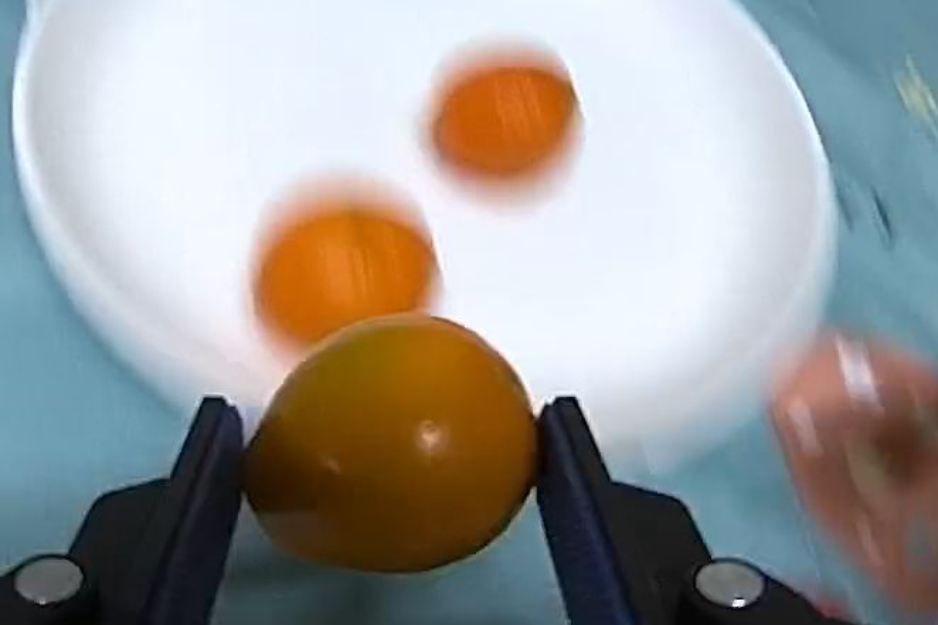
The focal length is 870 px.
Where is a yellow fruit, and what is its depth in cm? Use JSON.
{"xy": [388, 457], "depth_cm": 10.6}
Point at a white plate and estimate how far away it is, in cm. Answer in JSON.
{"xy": [255, 34], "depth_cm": 29.0}
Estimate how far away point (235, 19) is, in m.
0.291
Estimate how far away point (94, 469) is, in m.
0.196
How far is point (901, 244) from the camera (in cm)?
27.8
